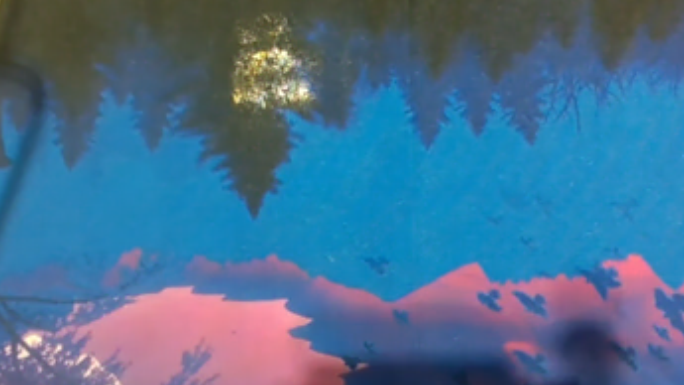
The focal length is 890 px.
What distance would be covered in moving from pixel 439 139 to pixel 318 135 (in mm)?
57

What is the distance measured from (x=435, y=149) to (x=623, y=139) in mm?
89

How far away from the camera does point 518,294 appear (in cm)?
43.0

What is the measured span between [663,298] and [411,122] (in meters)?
0.15

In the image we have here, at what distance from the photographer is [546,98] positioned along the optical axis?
0.43m

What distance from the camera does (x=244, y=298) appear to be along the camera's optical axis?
42.5 cm

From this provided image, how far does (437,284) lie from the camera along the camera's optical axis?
42.8cm

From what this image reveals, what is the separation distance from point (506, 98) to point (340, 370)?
15.1cm

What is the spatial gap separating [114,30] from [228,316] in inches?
5.76

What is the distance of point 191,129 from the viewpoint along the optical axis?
0.42m

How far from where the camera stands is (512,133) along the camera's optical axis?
43.0 cm

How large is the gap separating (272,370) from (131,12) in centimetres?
18.2

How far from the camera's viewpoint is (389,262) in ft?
1.40

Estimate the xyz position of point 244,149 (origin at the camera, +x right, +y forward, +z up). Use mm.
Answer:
(-46, 425, 20)

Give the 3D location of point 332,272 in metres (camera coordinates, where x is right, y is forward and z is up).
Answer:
(-0.005, 0.426, -0.038)

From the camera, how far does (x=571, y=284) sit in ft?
1.42

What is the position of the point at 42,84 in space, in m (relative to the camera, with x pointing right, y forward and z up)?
(-0.142, 0.420, 0.051)

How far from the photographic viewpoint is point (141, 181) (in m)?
0.42
